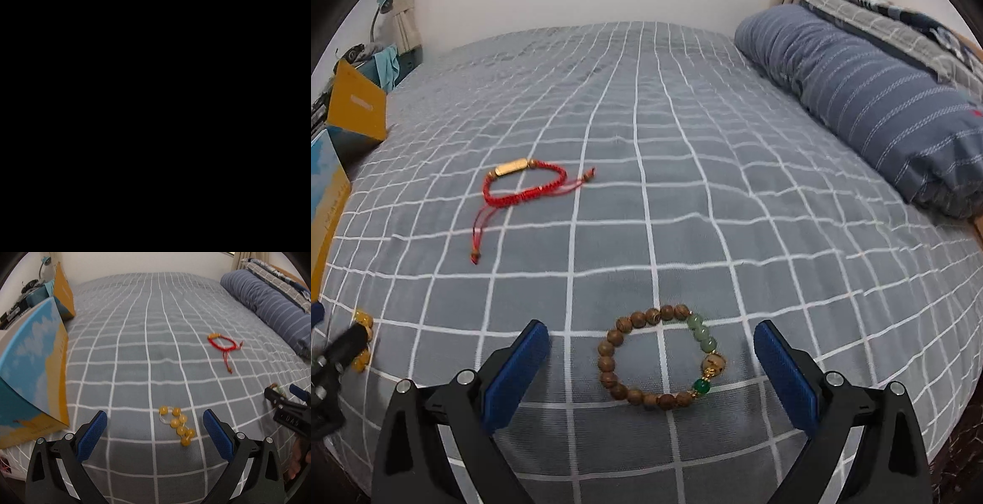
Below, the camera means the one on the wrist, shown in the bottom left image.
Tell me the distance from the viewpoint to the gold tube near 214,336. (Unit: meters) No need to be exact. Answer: Around 0.21 meters
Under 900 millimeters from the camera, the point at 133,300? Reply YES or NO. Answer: YES
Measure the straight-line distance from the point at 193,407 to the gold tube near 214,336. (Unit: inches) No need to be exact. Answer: Around 6 inches
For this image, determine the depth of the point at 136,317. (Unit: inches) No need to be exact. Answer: Around 11 inches
